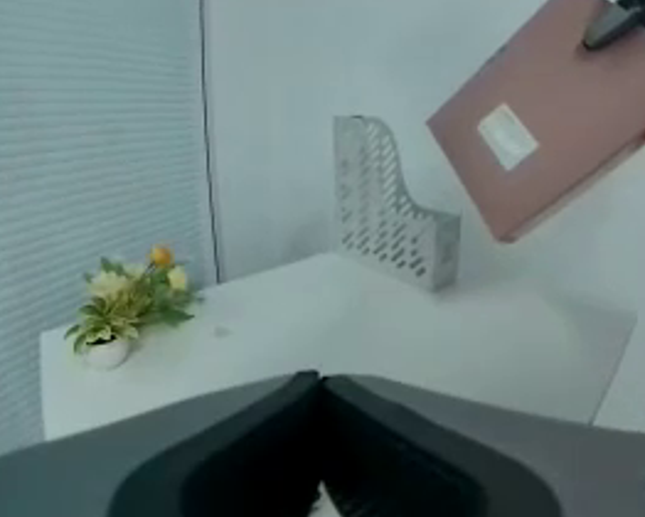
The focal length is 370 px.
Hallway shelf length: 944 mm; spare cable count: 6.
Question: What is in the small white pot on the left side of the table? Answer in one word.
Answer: Flowers

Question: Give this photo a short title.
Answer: White desk with file holder

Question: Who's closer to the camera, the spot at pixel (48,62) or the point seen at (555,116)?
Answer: point seen at (555,116)

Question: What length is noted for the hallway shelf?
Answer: 944 mm

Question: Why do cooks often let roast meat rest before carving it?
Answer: Resting helps the meat keep more of its juices when it is cut.

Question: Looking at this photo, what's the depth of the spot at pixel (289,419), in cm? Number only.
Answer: 9.7

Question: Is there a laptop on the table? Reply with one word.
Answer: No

